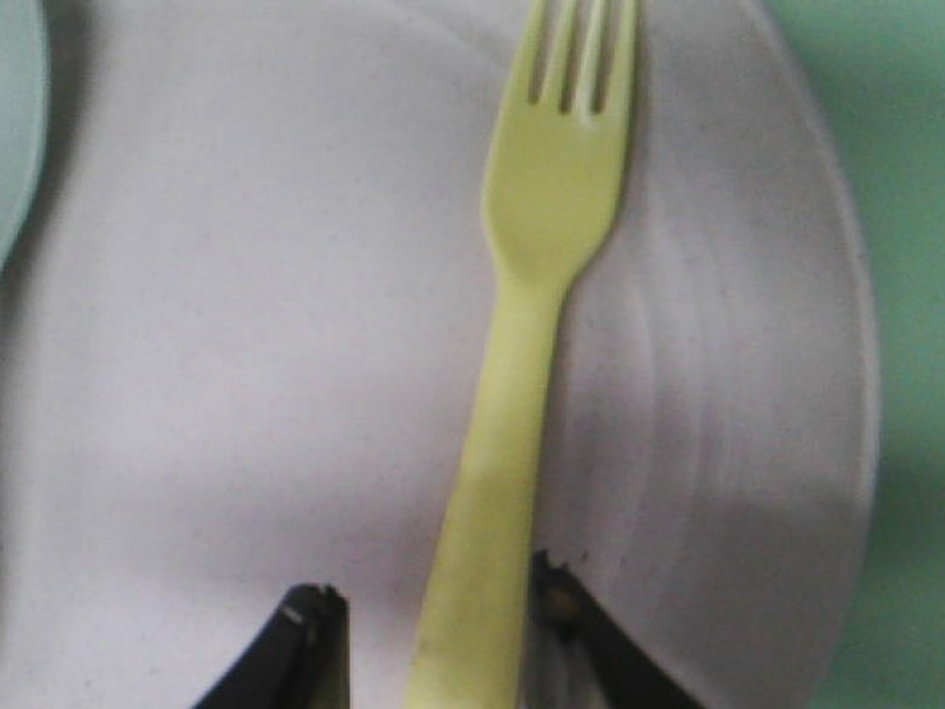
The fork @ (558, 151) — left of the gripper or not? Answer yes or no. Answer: no
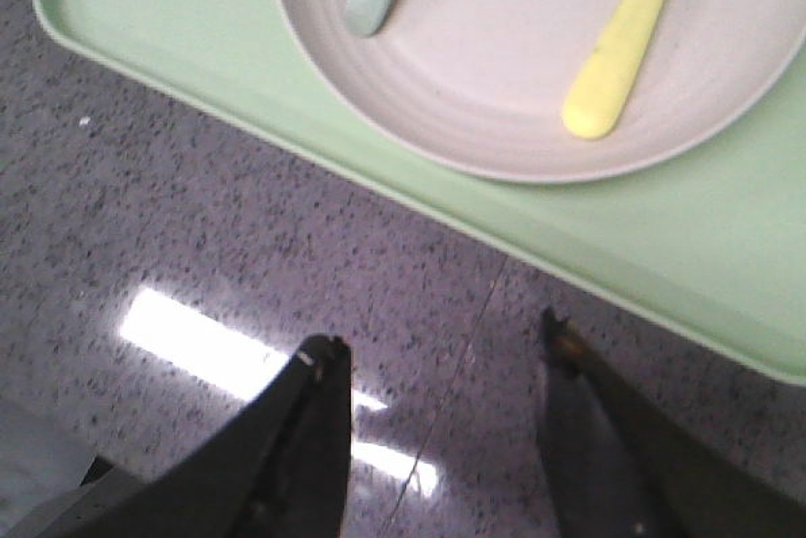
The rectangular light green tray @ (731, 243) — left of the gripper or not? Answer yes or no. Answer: no
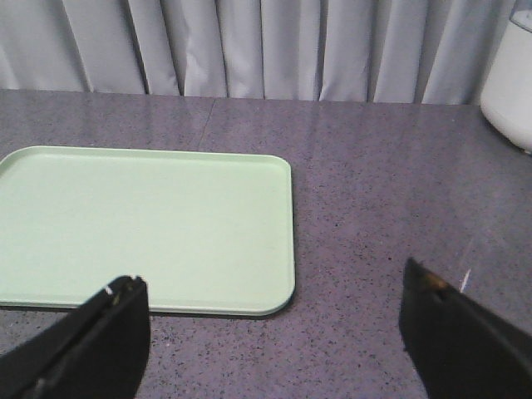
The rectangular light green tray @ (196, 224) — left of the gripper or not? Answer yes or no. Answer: yes
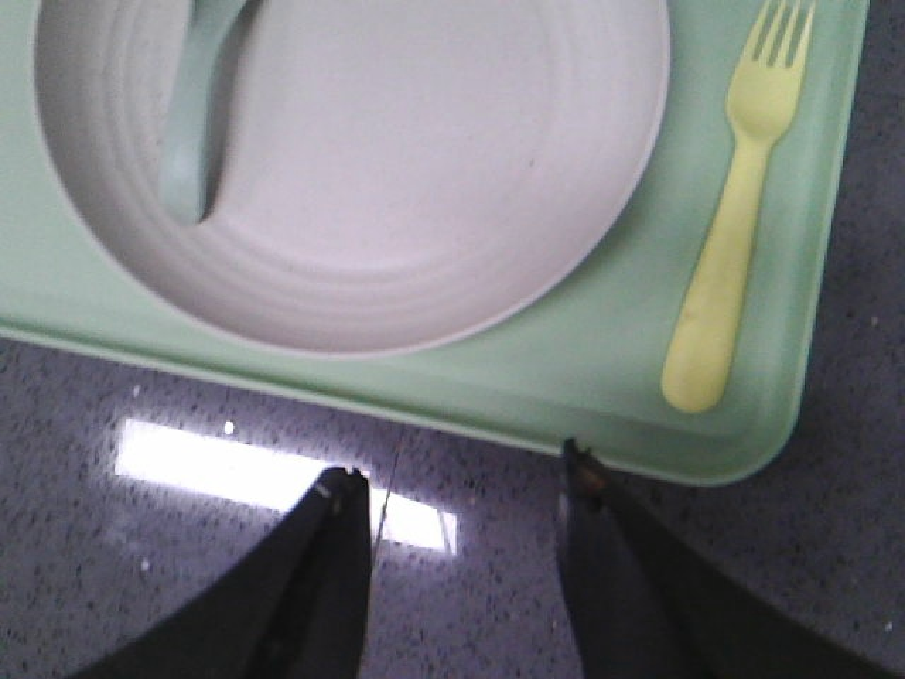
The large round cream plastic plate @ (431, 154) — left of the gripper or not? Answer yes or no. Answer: yes
